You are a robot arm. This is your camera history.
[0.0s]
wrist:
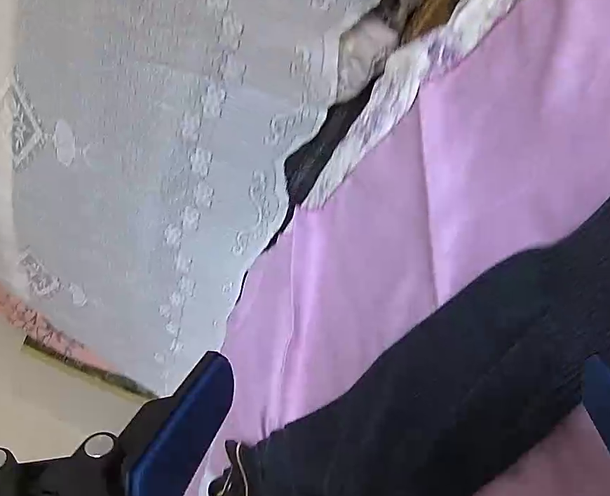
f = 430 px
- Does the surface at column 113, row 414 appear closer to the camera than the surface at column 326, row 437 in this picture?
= No
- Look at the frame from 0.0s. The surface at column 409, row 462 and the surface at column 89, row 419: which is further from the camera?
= surface at column 89, row 419
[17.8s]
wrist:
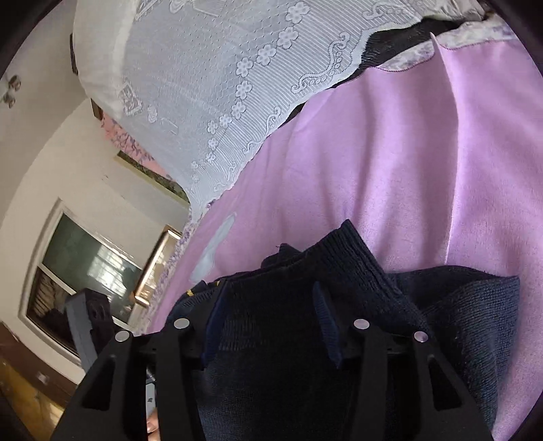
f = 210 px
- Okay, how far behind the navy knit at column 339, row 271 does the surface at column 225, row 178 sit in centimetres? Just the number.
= 53.1
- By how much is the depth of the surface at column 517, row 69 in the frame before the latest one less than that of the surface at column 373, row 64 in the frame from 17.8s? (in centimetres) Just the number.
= 5.2
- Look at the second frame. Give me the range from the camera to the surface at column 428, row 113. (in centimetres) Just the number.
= 11.8
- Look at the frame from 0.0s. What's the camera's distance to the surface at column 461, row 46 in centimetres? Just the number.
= 25.0
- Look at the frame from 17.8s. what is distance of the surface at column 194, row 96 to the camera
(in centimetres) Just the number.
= 45.4
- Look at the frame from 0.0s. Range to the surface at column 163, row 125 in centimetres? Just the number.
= 61.6
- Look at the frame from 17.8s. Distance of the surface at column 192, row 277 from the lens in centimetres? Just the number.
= 38.7
